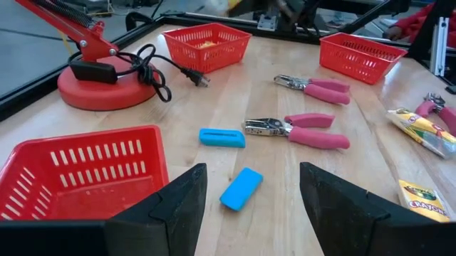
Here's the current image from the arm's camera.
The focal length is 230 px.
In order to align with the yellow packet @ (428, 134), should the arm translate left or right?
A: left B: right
B: right
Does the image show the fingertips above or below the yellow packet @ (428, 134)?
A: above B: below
B: below
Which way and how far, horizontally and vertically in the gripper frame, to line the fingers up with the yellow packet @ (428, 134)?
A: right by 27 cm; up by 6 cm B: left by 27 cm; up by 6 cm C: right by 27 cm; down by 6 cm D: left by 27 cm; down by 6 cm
C: right by 27 cm; down by 6 cm
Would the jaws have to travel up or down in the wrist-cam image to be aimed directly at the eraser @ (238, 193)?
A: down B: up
A: down
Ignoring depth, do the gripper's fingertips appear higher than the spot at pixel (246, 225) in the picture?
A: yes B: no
A: yes
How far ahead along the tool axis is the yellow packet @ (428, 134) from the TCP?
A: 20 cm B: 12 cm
A: 20 cm
